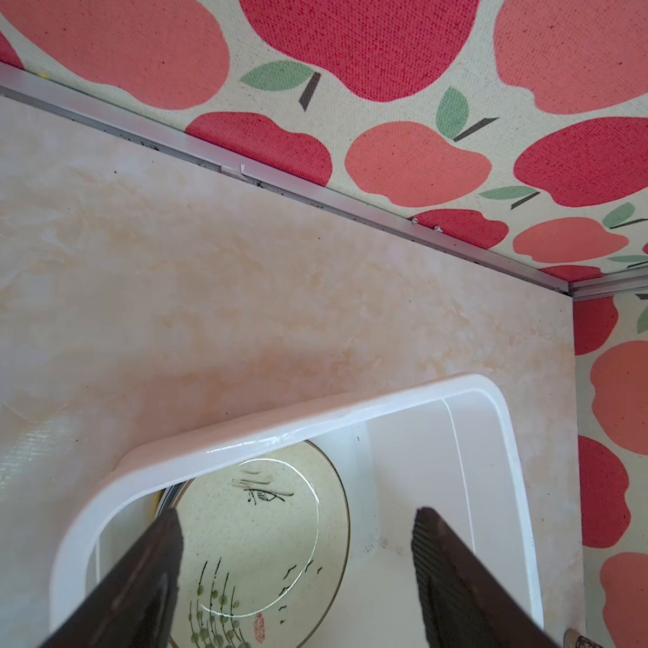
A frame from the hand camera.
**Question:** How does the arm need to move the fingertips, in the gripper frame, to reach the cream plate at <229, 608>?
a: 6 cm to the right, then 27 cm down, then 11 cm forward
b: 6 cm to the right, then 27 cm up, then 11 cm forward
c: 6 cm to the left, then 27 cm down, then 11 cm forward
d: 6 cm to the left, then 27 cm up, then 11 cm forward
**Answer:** c

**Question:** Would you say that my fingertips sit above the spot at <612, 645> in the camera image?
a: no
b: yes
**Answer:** b

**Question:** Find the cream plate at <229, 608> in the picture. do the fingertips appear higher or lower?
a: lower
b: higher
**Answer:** b

